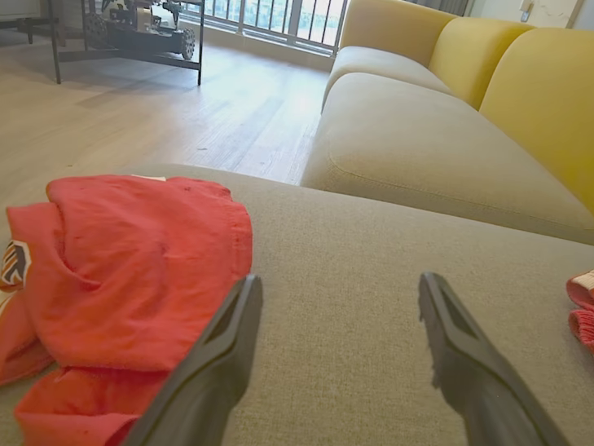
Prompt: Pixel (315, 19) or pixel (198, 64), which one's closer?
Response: pixel (198, 64)

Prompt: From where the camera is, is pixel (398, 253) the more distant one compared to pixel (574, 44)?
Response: no

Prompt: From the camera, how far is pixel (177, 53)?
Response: 2.81 meters

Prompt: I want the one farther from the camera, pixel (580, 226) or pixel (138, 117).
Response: pixel (138, 117)

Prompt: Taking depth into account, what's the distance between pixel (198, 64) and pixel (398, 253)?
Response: 2.32 meters

